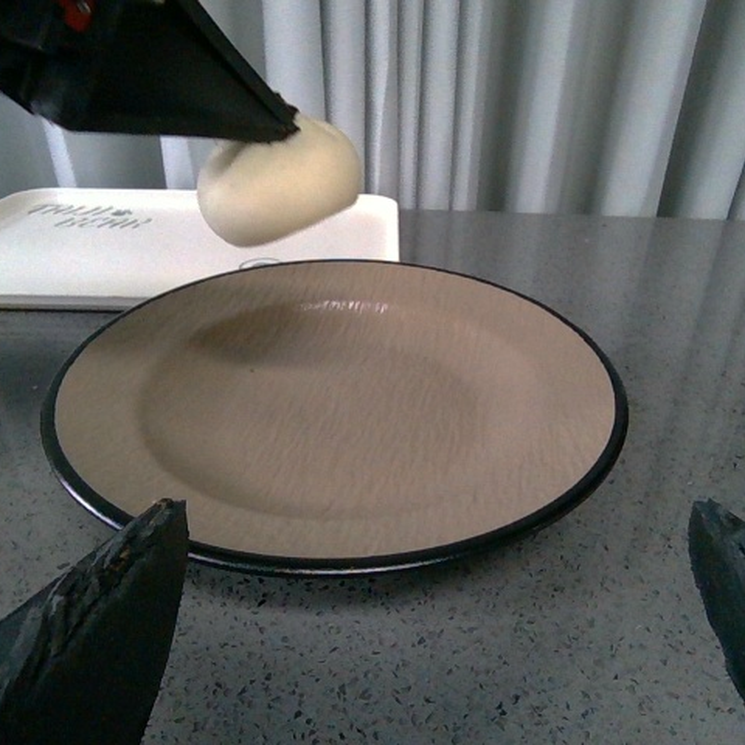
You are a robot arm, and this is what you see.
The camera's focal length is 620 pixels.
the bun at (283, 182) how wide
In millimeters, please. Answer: 34
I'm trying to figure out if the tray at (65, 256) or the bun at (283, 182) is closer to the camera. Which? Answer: bun
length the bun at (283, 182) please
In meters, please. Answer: 0.064
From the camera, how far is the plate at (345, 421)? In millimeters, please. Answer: 267
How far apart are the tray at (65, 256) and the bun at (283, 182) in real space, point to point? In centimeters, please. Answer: 34.5
